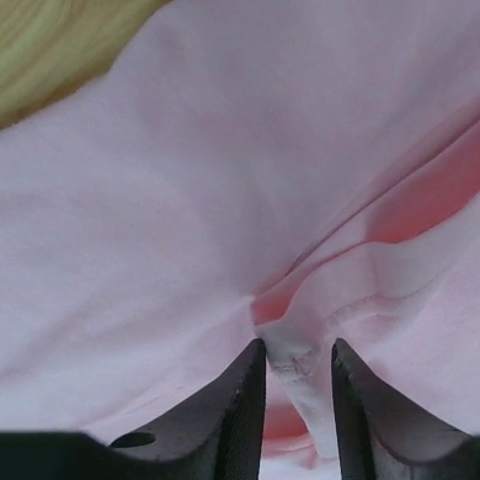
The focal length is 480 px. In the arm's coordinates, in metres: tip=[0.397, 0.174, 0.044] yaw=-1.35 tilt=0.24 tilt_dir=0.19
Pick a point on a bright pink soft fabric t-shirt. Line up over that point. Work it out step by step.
Bright pink soft fabric t-shirt: pixel (451, 184)
Going straight down, the gripper lands at: (298, 332)
Error right in the picture ≈ 0.044 m
Error up in the picture ≈ 0.049 m
Picture right, in the arm's axes = (cos(yaw), sin(yaw)) = (cos(-1.35), sin(-1.35)) = (0.219, -0.976)
Picture up, in the arm's axes = (-sin(yaw), cos(yaw)) = (0.976, 0.219)
Move = error right × picture right + error up × picture up = 0.044 × (0.219, -0.976) + 0.049 × (0.976, 0.219) = (0.057, -0.032) m
New position = tip + move = (0.397, 0.174) + (0.057, -0.032) = (0.454, 0.142) m
Length of the move = √(0.057² + (-0.032)²) = 0.065 m
Lined up already (within 0.02 m)? 0.065 ≥ 0.02, so no
